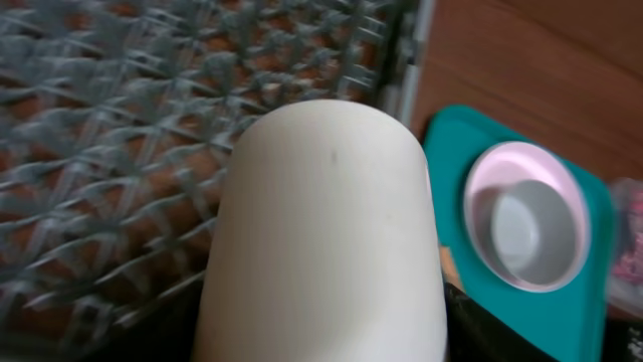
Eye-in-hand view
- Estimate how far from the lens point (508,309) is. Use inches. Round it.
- approx. 16 inches
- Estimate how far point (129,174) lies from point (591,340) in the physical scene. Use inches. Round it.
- approx. 22 inches
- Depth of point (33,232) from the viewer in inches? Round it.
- approx. 11 inches
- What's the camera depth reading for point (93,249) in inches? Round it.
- approx. 11 inches
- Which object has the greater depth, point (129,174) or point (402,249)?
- point (129,174)
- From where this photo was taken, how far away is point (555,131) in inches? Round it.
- approx. 19 inches
